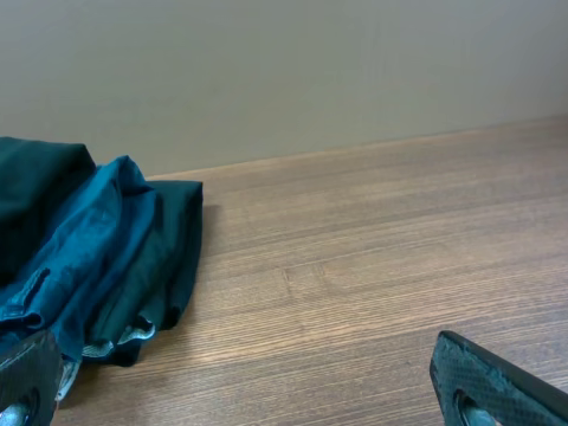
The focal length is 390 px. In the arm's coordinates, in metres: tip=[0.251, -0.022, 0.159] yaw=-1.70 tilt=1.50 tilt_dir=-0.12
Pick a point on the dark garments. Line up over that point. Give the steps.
Dark garments: at (11, 247)
Spot straight below the gripper: below the image
Gap right in the image: about -0.176 m
Gap up in the image: about 0.155 m
Image right, in the arm's axes = (cos(yaw), sin(yaw)) = (cos(-1.70), sin(-1.70)) = (-0.129, -0.992)
Image up, in the arm's axes = (-sin(yaw), cos(yaw)) = (0.992, -0.129)
Move = gap right * image right + gap up * image up = -0.176 * (-0.129, -0.992) + 0.155 * (0.992, -0.129) = (0.176, 0.155) m
Target = tip + move = (0.251, -0.022) + (0.176, 0.155) = (0.427, 0.133) m
Length of the move = sqrt(0.176^2 + 0.155^2) = 0.235 m
Already lined up (within 0.02 m)? 0.235 >= 0.02, so no
